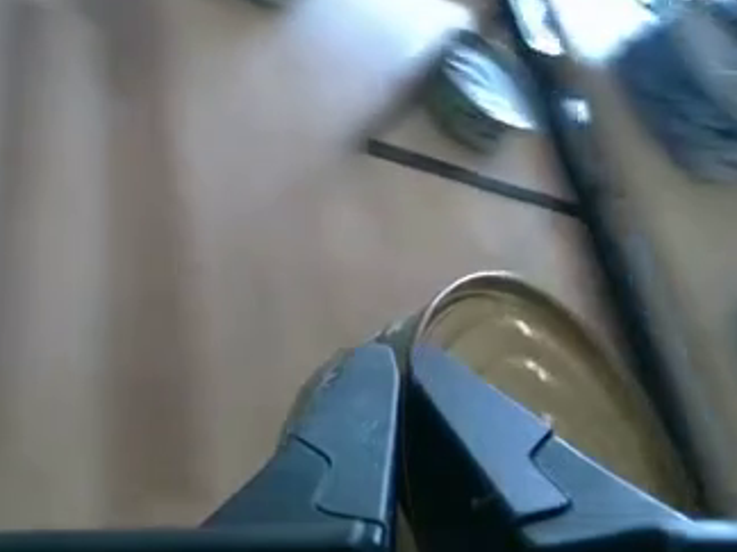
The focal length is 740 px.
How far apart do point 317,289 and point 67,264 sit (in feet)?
0.401

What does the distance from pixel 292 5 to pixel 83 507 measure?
33.6 centimetres

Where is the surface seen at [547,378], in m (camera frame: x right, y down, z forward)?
(0.033, 0.019, 0.138)

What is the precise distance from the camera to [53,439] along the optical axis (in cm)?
25.3

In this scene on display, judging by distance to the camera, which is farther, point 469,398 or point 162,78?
point 162,78

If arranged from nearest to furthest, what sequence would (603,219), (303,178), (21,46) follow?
1. (21,46)
2. (303,178)
3. (603,219)

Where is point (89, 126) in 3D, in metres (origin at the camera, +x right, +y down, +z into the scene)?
(-0.125, -0.067, 0.324)

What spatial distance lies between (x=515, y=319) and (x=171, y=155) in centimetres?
24.7

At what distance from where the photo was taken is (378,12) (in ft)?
1.736

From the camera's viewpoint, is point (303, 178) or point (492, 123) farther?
point (492, 123)

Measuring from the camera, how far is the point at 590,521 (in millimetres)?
60

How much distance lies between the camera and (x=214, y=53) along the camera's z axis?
0.399m

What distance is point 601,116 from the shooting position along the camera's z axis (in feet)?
1.012

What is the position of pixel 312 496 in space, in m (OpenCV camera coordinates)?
(-0.005, 0.019, 0.063)

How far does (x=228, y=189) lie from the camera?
0.358 m

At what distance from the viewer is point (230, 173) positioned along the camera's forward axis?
0.364 metres

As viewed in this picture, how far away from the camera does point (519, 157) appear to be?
1.824ft

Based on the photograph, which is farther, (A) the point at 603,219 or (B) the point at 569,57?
(A) the point at 603,219

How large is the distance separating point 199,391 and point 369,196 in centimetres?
17.2

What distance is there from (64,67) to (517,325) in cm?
27.4

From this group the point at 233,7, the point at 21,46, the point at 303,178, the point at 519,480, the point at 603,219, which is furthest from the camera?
the point at 603,219

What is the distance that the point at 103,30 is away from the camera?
35.5 centimetres

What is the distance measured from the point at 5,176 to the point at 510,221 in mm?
324
